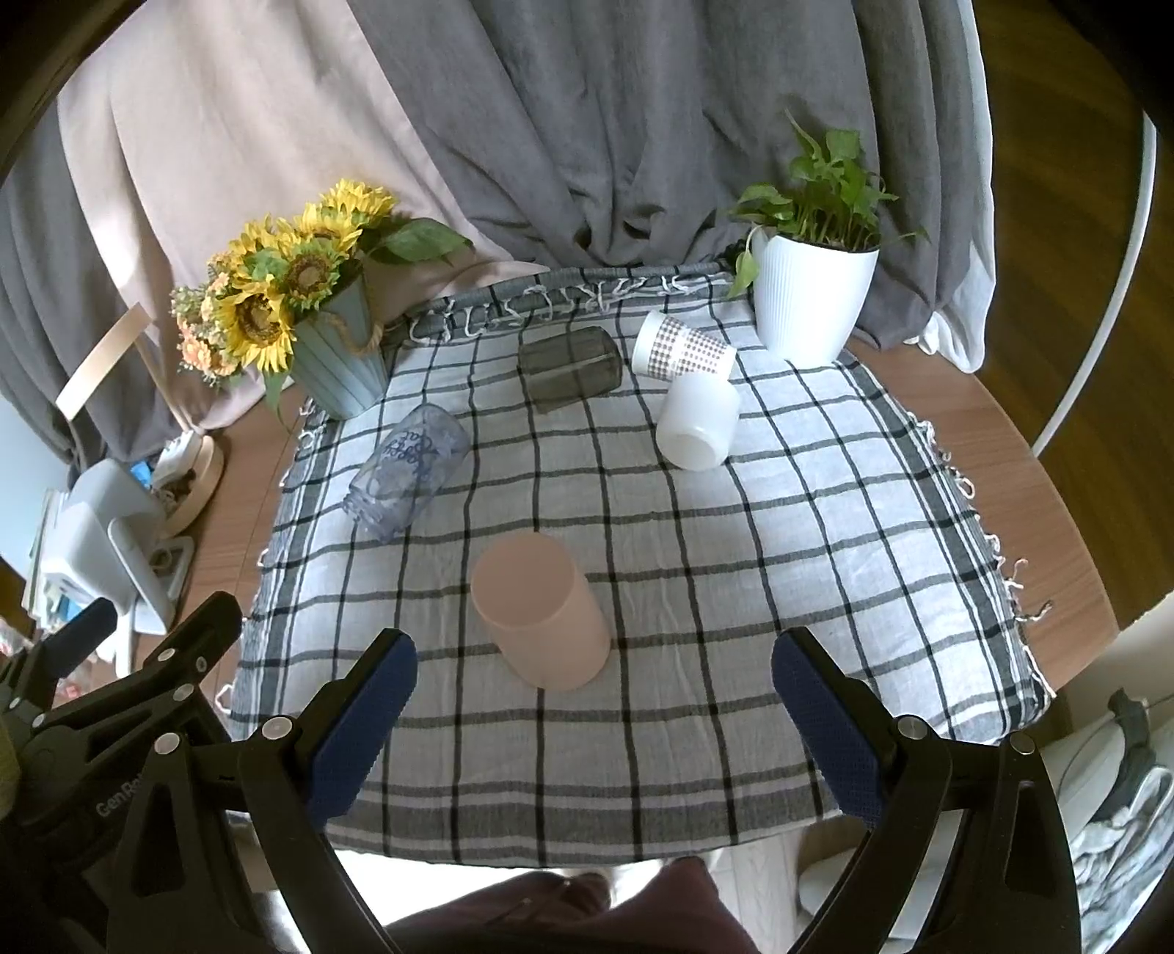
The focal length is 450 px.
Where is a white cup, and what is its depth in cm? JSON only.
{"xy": [698, 415], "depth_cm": 35.0}
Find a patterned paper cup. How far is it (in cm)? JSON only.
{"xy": [670, 349], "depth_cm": 41.2}
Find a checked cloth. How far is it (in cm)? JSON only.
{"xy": [837, 525], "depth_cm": 33.7}
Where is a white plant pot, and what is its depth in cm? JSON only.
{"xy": [808, 289], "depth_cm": 37.4}
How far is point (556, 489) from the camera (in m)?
0.393
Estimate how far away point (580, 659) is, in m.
0.265
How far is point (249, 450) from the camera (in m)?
0.517
